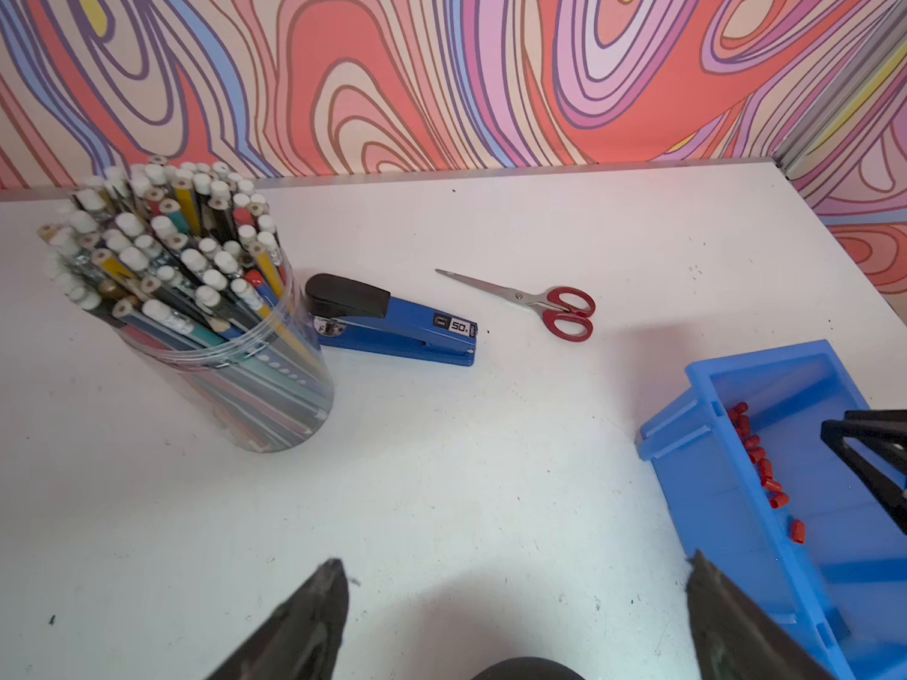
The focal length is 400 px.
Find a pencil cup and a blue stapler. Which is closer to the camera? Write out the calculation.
Pencil cup: pixel (256, 381), depth ≈ 23.9 cm
Blue stapler: pixel (368, 321), depth ≈ 34.3 cm
Compare the depths: 23.9 < 34.3
Closer: pencil cup
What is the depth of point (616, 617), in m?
0.32
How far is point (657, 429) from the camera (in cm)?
35.3
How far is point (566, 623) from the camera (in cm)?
30.7
